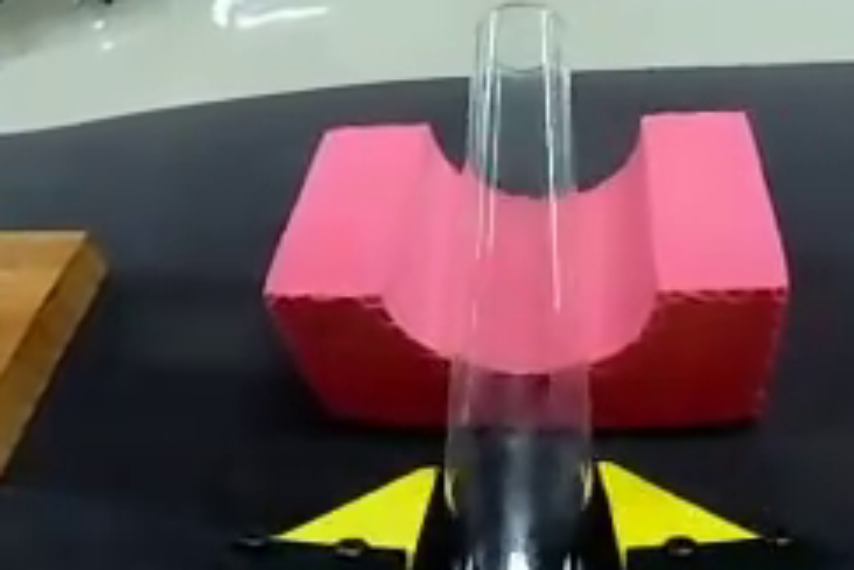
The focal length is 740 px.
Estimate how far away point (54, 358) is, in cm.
14.7
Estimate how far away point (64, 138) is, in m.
0.229
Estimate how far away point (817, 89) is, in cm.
20.4
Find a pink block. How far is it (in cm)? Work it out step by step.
Position in the image: (673, 267)
Edges: (267, 288), (784, 266)
Size in the image = sqrt((784 - 267)**2 + (288 - 266)**2) = 517 px
Actual size ~ 7.9 cm
Depth = focal length * actual size / size in the image = 740 * 7.9 / 517 = 11.3 cm
